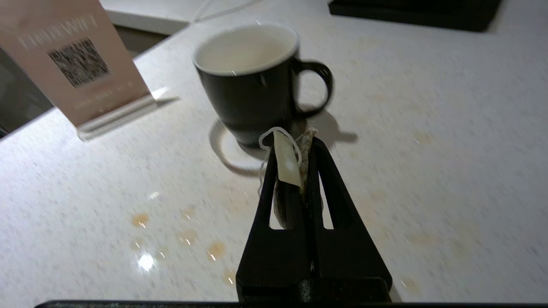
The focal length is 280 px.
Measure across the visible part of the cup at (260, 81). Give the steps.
Actual size ≈ 8.5 cm
Edges: (213, 108), (300, 59)
Size in the image = sqrt((300 - 213)^2 + (108 - 59)^2) = 100 px
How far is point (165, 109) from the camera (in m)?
0.351
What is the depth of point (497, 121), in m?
0.264
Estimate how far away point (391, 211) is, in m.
0.218
